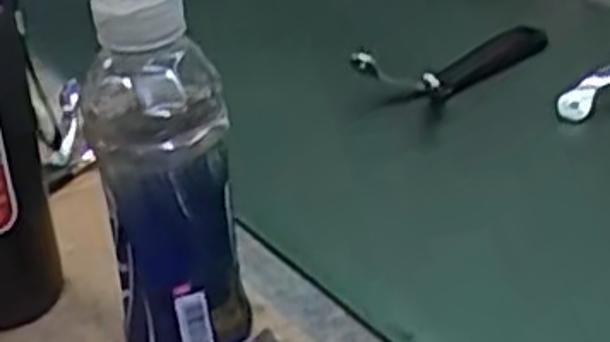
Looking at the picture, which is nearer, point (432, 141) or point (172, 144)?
point (172, 144)

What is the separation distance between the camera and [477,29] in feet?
3.195

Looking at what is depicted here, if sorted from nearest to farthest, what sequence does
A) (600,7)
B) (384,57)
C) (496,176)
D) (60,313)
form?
(60,313), (496,176), (384,57), (600,7)

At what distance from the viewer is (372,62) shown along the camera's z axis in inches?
33.61

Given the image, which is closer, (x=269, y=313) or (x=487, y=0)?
(x=269, y=313)

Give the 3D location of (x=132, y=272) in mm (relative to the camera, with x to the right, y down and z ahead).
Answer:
(-88, 52, 533)

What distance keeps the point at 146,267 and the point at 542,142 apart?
1.283 ft

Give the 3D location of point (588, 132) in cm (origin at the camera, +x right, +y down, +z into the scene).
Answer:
(22.0, -3.0, 81.2)

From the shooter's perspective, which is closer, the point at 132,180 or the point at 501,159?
the point at 132,180

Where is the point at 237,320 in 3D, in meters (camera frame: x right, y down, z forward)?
(-0.036, 0.079, 0.548)

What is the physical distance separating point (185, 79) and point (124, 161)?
0.048 m

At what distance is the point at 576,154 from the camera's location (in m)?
0.791

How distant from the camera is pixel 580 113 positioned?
823mm

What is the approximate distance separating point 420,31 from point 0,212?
49.2cm

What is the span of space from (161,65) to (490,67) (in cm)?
49.5

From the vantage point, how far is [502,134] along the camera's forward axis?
819 mm

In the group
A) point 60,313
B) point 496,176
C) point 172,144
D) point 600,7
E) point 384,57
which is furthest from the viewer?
point 600,7

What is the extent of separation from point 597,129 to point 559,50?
14.8cm

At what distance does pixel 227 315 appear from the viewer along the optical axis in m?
0.548

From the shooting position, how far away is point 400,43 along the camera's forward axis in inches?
35.73

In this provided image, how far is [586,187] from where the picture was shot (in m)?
0.753

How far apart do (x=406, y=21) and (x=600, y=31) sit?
180mm

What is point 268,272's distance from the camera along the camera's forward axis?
2.160ft
